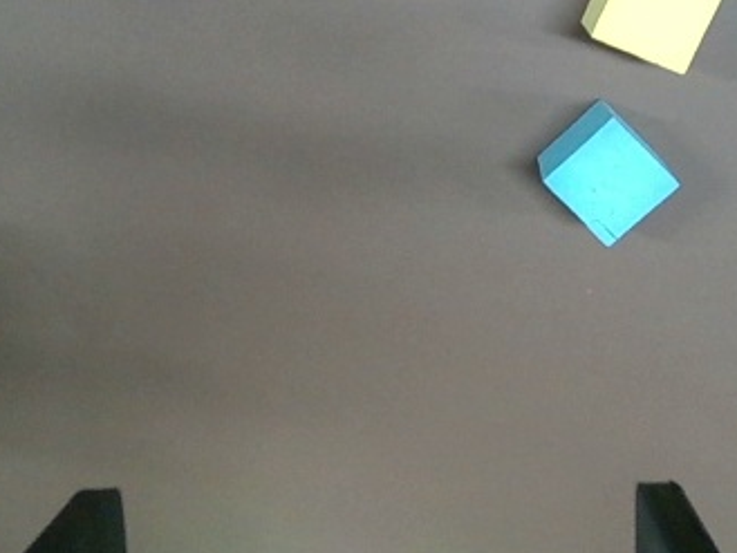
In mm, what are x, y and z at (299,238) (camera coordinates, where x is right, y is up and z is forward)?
(-48, 28, 621)

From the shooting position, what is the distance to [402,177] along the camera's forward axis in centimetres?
59.4

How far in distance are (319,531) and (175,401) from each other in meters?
0.16

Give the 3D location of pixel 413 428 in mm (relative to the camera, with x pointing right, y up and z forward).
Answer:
(35, -114, 672)

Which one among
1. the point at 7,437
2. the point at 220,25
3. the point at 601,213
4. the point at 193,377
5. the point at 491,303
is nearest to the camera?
the point at 601,213

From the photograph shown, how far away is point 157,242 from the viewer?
637 millimetres

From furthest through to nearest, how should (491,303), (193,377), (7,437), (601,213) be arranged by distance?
(7,437)
(193,377)
(491,303)
(601,213)

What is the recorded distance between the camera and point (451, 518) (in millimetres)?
700

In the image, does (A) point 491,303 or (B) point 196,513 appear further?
(B) point 196,513

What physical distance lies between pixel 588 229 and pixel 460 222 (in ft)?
0.29

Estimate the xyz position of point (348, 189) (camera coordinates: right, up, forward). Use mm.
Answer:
(-13, 61, 602)

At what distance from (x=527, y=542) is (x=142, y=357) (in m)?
0.33

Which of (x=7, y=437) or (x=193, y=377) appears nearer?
(x=193, y=377)

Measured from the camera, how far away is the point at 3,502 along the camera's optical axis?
74.9cm

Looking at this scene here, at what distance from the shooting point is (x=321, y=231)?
2.024ft

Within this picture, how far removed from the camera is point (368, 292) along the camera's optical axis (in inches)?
24.83

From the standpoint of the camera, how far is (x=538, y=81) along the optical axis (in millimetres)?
555

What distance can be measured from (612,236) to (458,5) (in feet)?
0.58

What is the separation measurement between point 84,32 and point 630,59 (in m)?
0.36

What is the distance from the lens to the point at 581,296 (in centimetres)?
61.1

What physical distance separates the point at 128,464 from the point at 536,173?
39.6 centimetres

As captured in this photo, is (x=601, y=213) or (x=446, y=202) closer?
(x=601, y=213)

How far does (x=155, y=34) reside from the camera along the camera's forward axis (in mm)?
576
